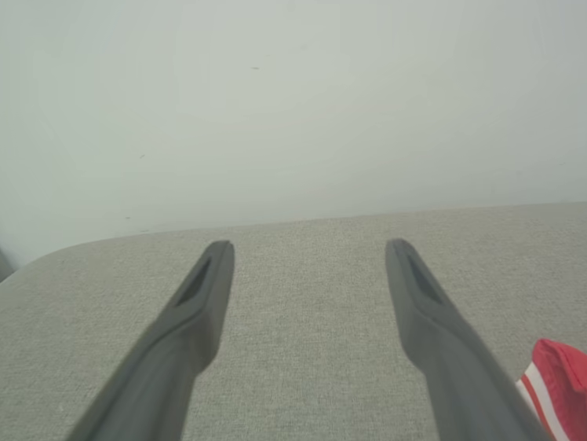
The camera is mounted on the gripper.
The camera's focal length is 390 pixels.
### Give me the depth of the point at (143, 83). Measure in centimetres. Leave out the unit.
60.5

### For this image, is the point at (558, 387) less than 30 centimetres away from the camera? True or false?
True.

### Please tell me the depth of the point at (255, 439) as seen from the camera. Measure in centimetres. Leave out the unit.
22.1

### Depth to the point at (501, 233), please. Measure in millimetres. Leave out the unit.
379

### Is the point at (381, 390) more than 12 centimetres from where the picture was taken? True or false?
True.

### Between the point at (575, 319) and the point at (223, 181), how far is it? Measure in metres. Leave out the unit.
0.540

